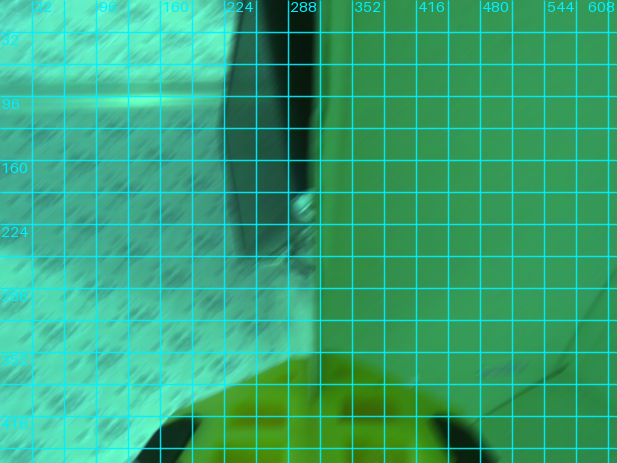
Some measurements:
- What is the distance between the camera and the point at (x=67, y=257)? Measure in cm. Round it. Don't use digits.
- Sixty-five centimetres.
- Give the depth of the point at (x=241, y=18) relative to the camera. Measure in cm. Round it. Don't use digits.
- Thirty-one centimetres.
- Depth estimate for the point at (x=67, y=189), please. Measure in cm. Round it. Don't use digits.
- Sixty-seven centimetres.
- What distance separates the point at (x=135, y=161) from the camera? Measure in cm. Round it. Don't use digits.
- Seventy-one centimetres.
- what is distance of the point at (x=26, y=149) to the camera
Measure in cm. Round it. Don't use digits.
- Sixty-six centimetres.
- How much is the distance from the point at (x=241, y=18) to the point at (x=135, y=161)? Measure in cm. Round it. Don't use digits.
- Forty-eight centimetres.
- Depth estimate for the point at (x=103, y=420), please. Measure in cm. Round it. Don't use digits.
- Sixty-two centimetres.
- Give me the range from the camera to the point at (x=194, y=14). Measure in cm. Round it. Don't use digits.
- Fifty-six centimetres.
